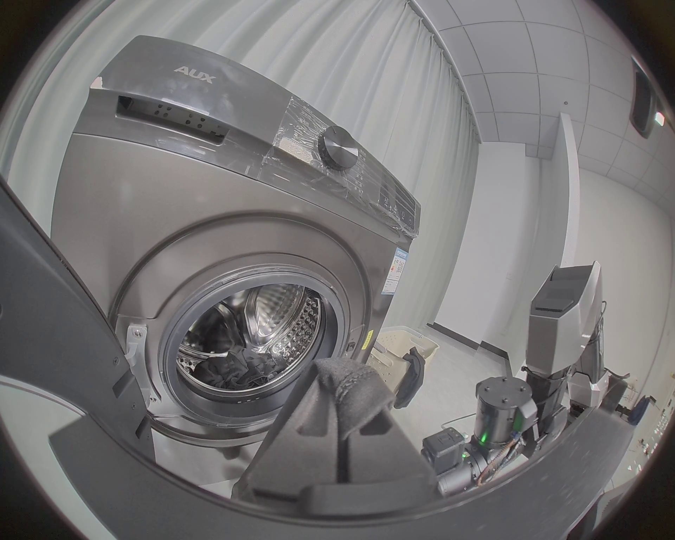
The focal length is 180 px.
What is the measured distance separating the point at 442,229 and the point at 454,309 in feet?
3.947

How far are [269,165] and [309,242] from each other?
0.112m

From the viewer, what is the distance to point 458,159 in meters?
1.482

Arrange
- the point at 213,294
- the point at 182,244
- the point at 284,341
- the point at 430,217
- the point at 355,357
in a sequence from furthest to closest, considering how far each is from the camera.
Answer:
the point at 430,217
the point at 284,341
the point at 355,357
the point at 213,294
the point at 182,244

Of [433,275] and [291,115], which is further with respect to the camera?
[433,275]

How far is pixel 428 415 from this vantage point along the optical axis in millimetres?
731

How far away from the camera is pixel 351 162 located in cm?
21.9

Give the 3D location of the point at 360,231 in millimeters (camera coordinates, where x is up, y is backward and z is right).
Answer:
(60, -292, 38)

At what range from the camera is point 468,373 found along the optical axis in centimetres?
124.3

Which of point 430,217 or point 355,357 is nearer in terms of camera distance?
point 355,357

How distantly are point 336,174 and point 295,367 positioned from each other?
420 millimetres

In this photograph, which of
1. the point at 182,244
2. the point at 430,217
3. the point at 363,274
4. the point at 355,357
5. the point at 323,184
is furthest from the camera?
the point at 430,217

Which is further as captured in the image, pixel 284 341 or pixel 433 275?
pixel 433 275

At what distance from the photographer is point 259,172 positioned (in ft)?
0.552

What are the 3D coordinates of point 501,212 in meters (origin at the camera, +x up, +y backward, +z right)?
(0.728, -1.798, 2.125)

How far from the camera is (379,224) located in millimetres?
316

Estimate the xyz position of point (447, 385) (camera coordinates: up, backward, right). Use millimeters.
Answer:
(-828, -1026, 776)

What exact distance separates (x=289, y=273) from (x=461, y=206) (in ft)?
7.526

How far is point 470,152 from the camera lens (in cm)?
175.1

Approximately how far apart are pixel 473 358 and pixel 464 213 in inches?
67.58

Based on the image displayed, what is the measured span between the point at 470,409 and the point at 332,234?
1.353 metres

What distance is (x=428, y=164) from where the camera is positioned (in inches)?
44.32

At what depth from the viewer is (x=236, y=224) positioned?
0.587 ft
